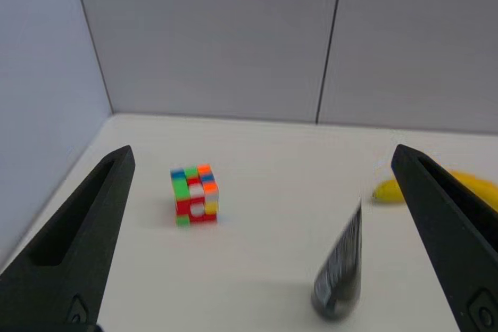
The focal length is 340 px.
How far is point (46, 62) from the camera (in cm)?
47.4
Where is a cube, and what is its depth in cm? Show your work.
Pixel: (195, 187)
Opposite edges: (192, 167), (199, 222)
Size in pixels = √((199 − 192)² + (222 − 167)²) = 55 px
Actual size ≈ 7.6 cm
Distance from the camera = focal length × actual size / size in pixels = 340 × 7.6 / 55 = 47.0 cm
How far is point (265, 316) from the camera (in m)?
0.374
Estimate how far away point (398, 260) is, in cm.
42.6
